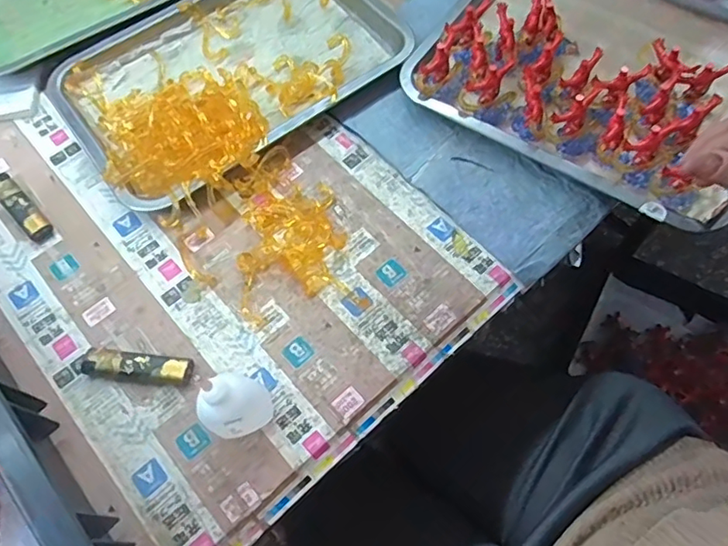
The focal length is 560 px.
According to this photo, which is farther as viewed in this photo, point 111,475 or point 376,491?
point 376,491

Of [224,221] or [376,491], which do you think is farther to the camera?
[376,491]

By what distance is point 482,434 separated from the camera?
0.557 meters

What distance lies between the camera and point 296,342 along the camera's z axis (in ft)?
1.418

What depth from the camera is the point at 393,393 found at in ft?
1.362

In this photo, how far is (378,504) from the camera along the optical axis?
583 mm

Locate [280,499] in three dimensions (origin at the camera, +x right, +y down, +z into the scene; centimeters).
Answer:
(-5.7, 15.7, 39.1)

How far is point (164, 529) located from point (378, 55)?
44.6cm

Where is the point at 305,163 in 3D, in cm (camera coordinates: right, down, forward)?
(-5.2, -9.9, 50.5)

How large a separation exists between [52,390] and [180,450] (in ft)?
0.368

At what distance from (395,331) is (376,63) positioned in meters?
0.278

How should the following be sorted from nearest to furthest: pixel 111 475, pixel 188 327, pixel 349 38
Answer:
pixel 111 475
pixel 188 327
pixel 349 38

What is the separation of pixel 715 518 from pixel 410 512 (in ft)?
0.962

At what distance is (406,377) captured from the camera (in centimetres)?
41.8

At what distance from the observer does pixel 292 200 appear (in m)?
0.487

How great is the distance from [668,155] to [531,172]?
112 mm

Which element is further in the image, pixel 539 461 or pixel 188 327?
pixel 539 461

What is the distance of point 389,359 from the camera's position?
1.379 feet

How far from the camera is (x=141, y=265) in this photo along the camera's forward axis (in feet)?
1.544

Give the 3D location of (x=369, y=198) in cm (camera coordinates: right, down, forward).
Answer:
(0.6, -6.4, 48.0)

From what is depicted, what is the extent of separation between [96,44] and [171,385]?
1.221ft

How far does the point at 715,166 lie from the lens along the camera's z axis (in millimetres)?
344

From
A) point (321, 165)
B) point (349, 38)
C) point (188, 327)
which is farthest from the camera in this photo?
point (349, 38)
